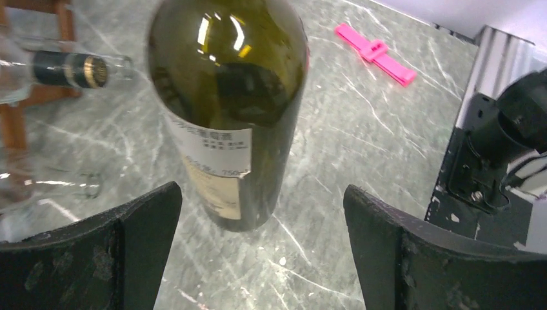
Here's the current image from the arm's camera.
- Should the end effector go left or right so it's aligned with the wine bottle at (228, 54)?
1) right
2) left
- 2
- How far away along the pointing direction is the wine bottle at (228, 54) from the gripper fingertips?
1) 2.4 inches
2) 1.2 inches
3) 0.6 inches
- 3
